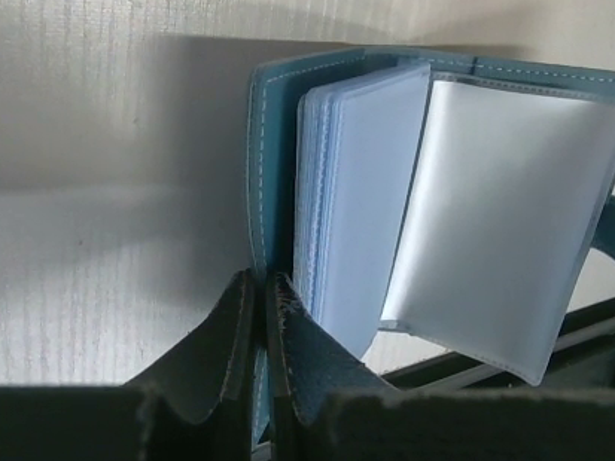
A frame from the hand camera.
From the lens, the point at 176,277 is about 16.6 centimeters away.
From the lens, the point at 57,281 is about 14.5 centimeters away.
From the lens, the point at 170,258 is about 16.2 centimeters away.
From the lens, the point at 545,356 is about 19.7 centimeters away.
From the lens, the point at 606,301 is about 35.2 centimeters away.
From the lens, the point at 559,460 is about 3.2 centimeters away.
